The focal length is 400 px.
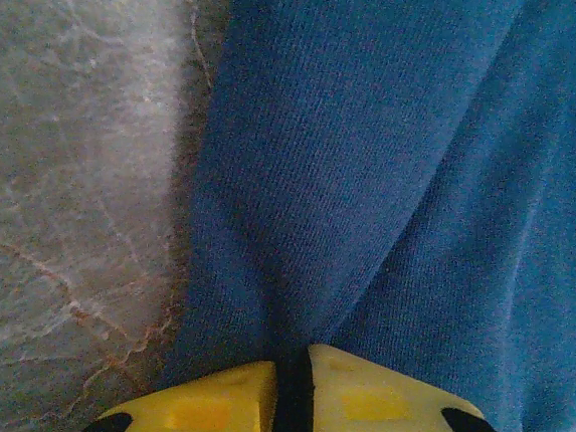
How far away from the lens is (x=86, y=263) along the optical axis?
6.6cm

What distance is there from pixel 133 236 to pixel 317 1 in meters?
0.050

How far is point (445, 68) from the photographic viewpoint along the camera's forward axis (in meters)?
0.081

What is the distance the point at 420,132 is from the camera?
84 mm

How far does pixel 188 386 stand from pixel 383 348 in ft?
0.172

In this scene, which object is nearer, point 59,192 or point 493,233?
point 59,192

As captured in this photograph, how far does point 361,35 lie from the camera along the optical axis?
0.071m

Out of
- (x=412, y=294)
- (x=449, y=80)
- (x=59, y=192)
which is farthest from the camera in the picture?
(x=412, y=294)

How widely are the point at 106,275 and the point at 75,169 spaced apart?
0.063ft

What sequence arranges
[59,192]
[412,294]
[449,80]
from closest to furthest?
1. [59,192]
2. [449,80]
3. [412,294]

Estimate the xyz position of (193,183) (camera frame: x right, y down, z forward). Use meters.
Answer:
(-0.017, -0.006, 0.071)

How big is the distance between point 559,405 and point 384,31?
162 mm

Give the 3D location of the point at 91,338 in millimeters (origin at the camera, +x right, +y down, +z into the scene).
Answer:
(-35, 22, 70)

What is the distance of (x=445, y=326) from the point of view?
107 mm

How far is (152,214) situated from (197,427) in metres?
0.038

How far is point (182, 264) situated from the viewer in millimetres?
75

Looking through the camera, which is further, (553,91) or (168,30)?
(553,91)

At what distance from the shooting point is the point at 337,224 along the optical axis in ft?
0.262

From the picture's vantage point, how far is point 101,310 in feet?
0.227

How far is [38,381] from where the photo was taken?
6.7 cm

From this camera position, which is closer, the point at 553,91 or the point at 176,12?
the point at 176,12

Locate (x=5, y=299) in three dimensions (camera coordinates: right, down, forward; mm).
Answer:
(-44, 13, 61)

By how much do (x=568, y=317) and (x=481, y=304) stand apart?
6.8cm
